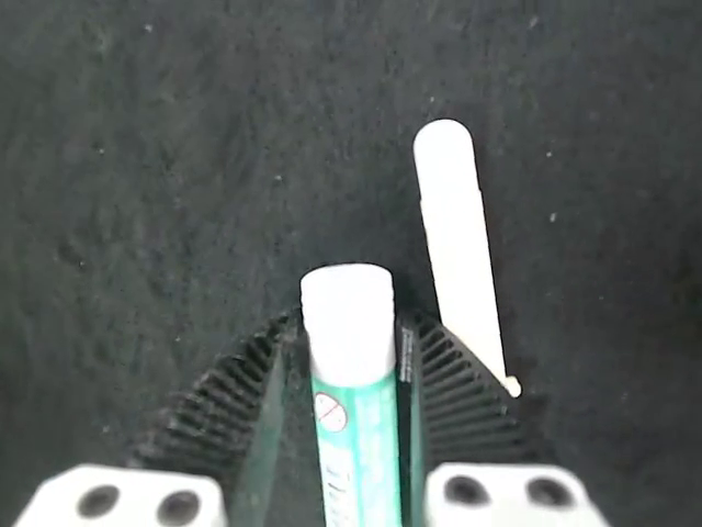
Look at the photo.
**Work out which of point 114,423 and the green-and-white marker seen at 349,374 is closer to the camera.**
green-and-white marker seen at 349,374

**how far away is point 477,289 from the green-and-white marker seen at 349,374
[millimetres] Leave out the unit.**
40

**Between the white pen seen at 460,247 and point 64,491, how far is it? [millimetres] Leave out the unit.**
94

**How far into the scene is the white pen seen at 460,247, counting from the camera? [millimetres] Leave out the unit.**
124

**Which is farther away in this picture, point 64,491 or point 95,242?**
point 95,242

